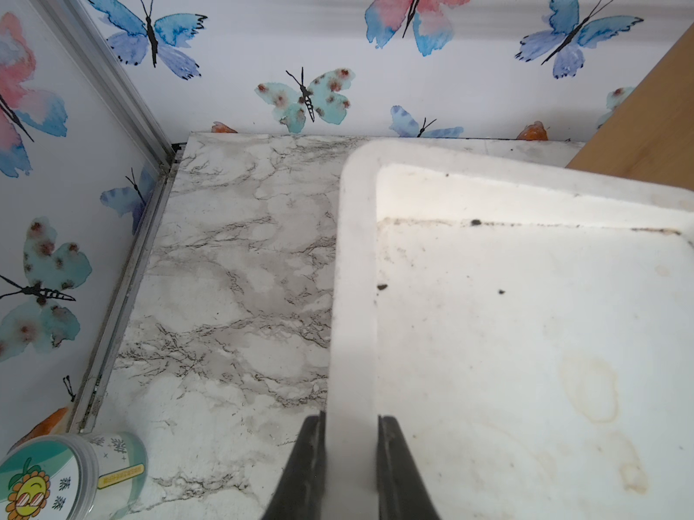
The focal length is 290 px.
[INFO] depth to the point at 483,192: 0.130m
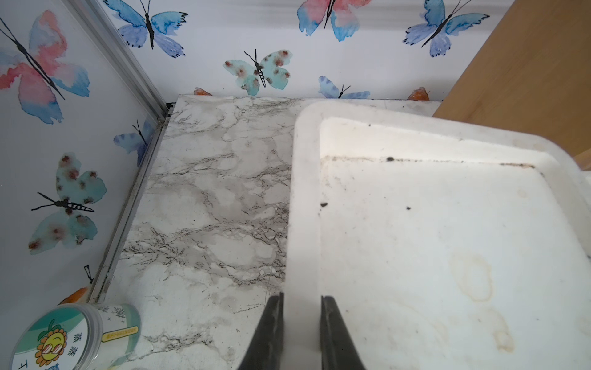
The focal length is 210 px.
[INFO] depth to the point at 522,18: 0.190m
